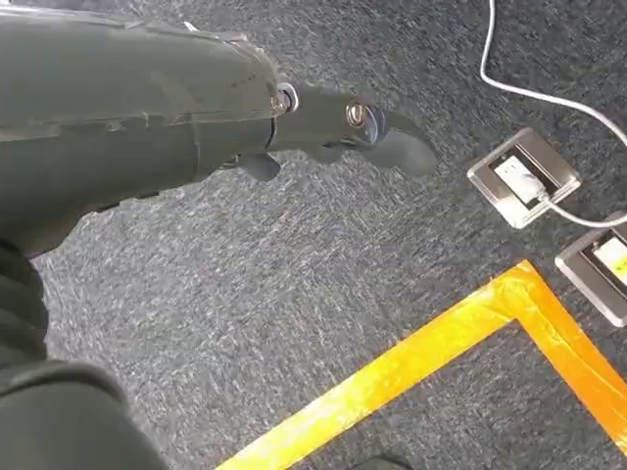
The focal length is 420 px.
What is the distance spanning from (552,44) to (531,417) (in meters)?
0.51

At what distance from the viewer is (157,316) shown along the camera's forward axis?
0.73 metres

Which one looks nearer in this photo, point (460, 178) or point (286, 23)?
point (460, 178)

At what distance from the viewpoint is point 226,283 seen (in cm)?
69.8

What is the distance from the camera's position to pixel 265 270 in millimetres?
677

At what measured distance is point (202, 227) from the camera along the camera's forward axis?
733 millimetres

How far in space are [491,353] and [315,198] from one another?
0.34 meters

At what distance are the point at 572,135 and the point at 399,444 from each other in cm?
47.9

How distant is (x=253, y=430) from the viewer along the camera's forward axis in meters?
0.64

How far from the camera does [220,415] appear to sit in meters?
0.66

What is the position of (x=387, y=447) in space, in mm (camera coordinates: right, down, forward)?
(101, 292, 568)

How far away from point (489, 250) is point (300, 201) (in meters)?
0.29

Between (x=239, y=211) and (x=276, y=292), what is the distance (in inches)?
6.08

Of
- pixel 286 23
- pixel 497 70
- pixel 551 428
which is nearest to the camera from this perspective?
pixel 551 428

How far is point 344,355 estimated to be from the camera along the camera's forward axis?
2.006 ft

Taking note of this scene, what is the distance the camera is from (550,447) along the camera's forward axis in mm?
503

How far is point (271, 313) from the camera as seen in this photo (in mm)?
661

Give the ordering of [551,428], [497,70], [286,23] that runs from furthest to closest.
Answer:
[286,23] → [497,70] → [551,428]

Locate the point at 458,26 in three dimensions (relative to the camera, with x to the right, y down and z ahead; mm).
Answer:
(224, -321, 637)

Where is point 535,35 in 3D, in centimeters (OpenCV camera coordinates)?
(32.1, -28.9, 59.5)

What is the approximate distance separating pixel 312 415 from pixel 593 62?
63.6 centimetres

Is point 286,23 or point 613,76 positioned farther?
point 286,23
